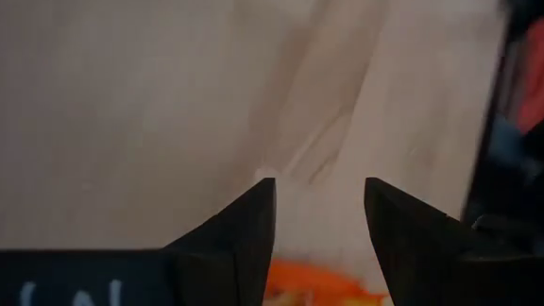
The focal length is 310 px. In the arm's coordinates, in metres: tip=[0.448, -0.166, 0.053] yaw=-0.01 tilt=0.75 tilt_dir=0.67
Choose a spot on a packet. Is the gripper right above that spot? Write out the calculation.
Packet: pixel (313, 291)
Going straight down, the gripper lands at: (260, 185)
Offset right in the picture ≈ 0.034 m
Offset up in the picture ≈ -0.058 m
Picture right, in the arm's axes = (cos(yaw), sin(yaw)) = (cos(-0.01), sin(-0.01)) = (1.000, -0.010)
Picture up, in the arm's axes = (-sin(yaw), cos(yaw)) = (0.010, 1.000)
Move = offset right * picture right + offset up * picture up = 0.034 * (1.000, -0.010) + (-0.058) * (0.010, 1.000) = (0.033, -0.058) m
New position = tip + move = (0.448, -0.166) + (0.033, -0.058) = (0.481, -0.224) m
Length of the move = sqrt(0.033^2 + (-0.058)^2) = 0.067 m
Lined up (within 0.02 m)? 0.067 >= 0.02, so no
